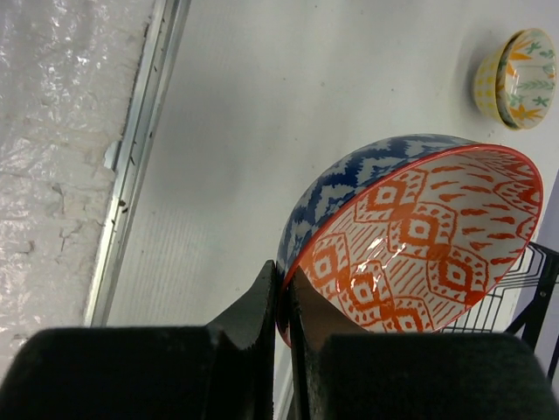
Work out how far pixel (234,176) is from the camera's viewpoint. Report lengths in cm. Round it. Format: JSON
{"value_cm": 33}

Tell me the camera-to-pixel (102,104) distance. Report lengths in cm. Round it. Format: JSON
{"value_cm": 26}

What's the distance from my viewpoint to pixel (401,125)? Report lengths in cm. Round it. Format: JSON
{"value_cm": 42}

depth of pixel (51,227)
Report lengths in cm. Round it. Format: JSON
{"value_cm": 26}

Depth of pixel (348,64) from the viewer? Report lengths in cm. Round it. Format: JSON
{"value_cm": 37}

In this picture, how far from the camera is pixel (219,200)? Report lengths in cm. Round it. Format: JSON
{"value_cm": 33}

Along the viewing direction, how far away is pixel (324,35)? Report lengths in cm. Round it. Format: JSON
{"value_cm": 35}

